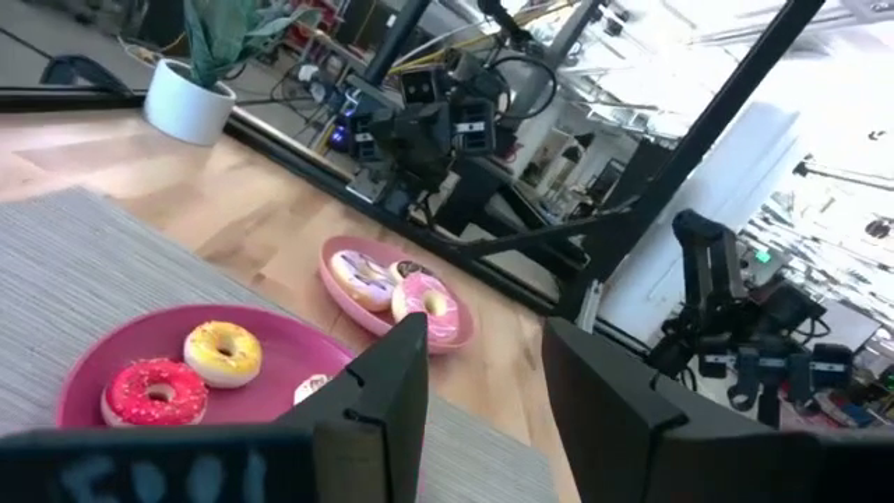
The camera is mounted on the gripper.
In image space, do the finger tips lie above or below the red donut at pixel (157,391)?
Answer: Above.
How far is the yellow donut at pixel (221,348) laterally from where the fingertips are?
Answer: Left by 14.5 cm.
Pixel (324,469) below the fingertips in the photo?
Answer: Yes.
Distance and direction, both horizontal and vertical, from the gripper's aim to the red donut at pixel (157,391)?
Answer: Left by 15.8 cm; down by 8.5 cm.
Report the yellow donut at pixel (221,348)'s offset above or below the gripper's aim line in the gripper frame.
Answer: Down by 8.4 cm.
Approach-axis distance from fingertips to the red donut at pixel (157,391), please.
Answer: About 9.2 cm.
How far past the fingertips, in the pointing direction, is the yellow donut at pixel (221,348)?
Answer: About 13.3 cm.
